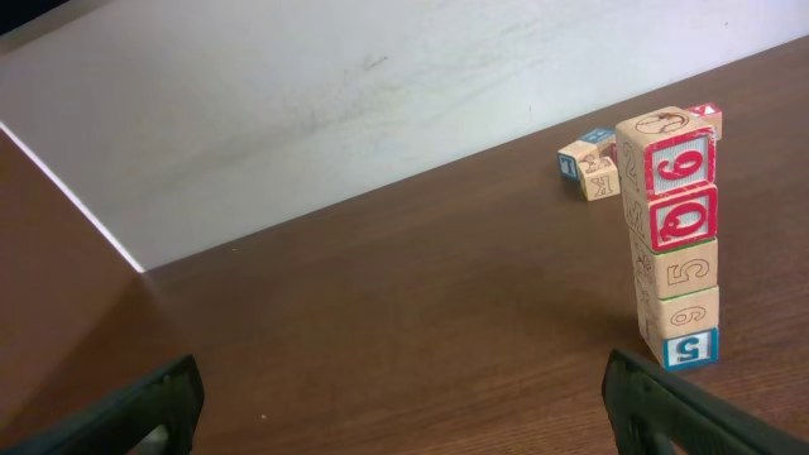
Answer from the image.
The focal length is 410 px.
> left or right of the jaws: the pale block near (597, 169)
right
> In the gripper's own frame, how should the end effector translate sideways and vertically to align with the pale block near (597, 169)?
right: 18.3 cm, then down: 5.0 cm
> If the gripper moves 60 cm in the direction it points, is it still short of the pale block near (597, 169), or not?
no
